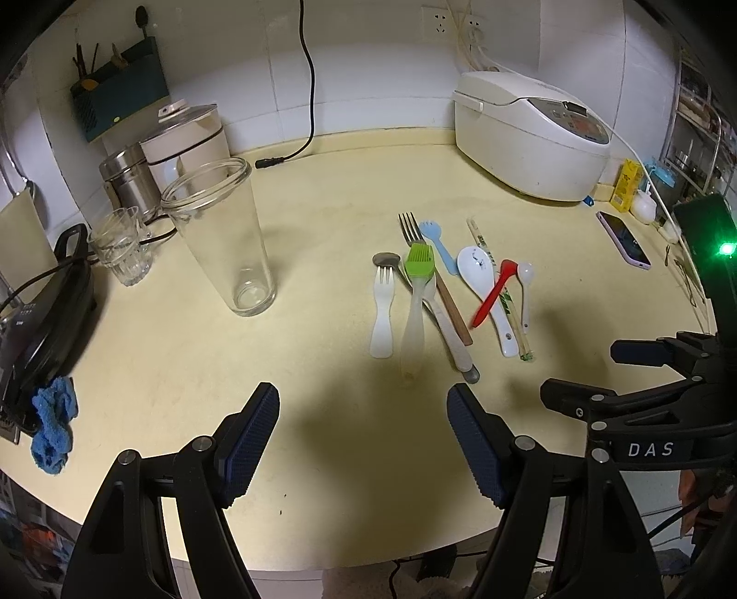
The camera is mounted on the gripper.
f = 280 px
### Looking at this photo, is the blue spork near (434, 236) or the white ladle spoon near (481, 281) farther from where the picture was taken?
The blue spork.

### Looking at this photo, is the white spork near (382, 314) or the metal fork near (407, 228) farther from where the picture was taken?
The metal fork.

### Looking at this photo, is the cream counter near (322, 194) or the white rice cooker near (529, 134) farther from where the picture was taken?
The cream counter.

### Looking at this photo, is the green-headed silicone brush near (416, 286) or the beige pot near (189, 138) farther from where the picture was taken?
The beige pot.

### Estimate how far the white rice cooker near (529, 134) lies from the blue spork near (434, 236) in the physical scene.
23.8 centimeters.

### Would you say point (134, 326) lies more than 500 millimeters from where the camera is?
No.

